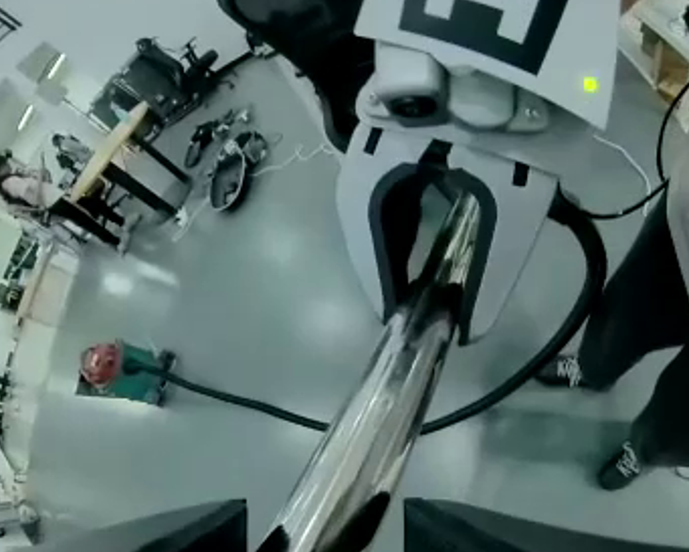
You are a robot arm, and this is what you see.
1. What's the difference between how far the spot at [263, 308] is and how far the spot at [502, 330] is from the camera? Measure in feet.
Close to 1.7 ft.
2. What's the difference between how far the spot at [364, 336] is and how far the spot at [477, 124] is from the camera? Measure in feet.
Close to 3.6 ft.
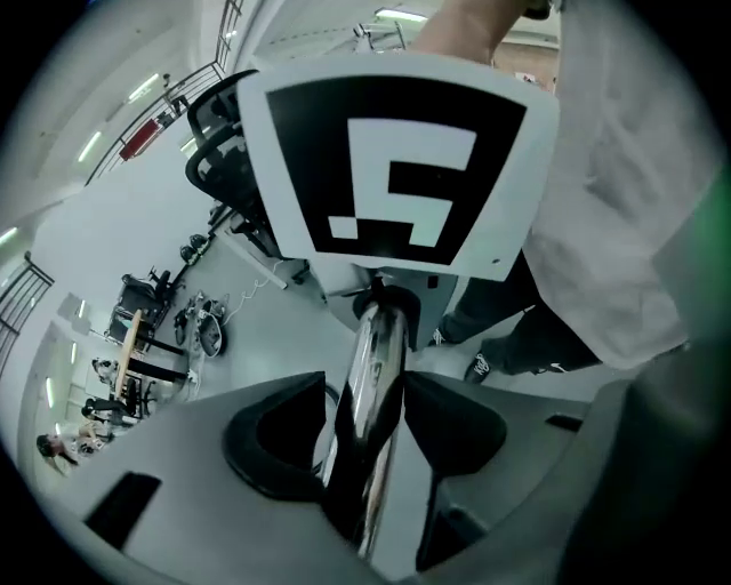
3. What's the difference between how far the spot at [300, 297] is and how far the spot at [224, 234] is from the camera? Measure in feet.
Close to 1.4 ft.
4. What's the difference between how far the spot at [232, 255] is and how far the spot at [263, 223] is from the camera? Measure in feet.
Close to 4.8 ft.
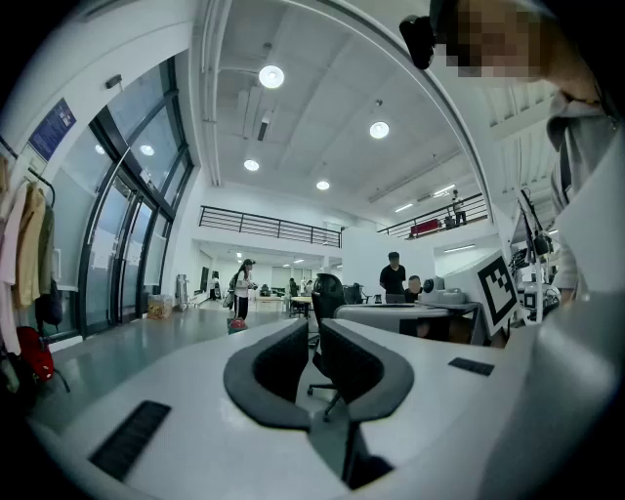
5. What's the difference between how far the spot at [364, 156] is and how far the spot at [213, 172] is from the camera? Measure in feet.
Close to 2.5 ft.
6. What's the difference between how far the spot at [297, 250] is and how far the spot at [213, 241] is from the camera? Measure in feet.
Close to 4.4 ft.
